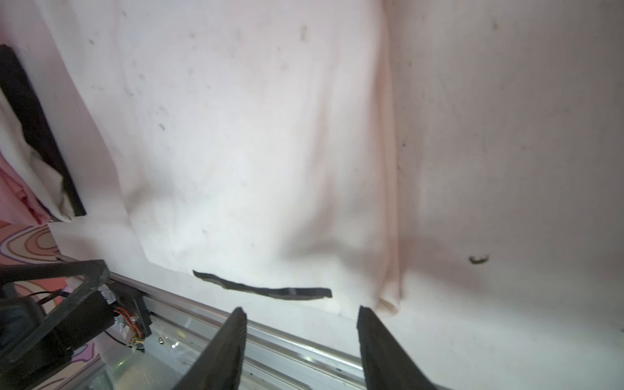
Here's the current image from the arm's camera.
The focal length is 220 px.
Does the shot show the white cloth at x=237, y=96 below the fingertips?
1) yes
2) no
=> 2) no
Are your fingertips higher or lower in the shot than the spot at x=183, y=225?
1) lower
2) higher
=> 1) lower
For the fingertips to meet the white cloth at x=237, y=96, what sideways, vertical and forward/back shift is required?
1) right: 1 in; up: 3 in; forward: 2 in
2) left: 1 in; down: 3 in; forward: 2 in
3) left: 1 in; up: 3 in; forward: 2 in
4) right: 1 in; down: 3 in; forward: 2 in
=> 3) left: 1 in; up: 3 in; forward: 2 in
